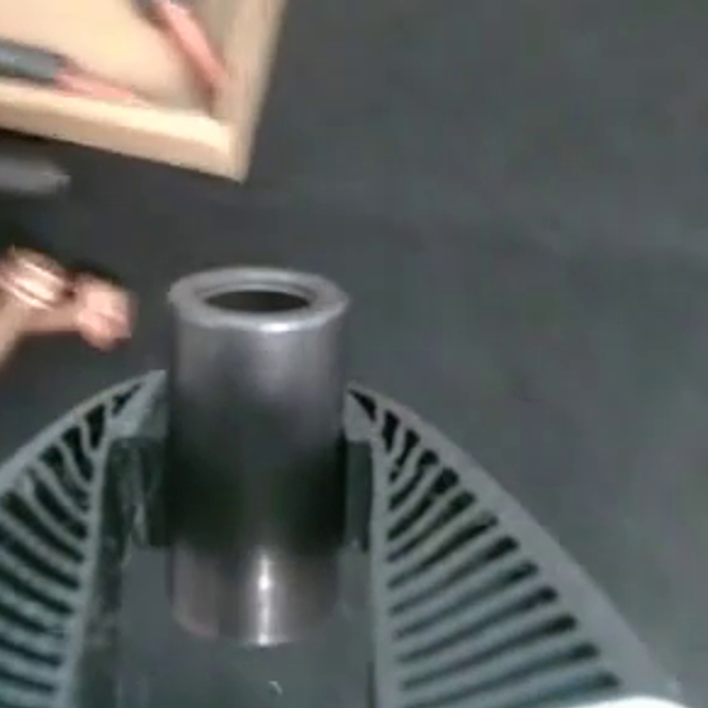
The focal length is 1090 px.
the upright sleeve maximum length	42 millimetres.
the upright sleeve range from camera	115 millimetres.
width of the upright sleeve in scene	20 millimetres.
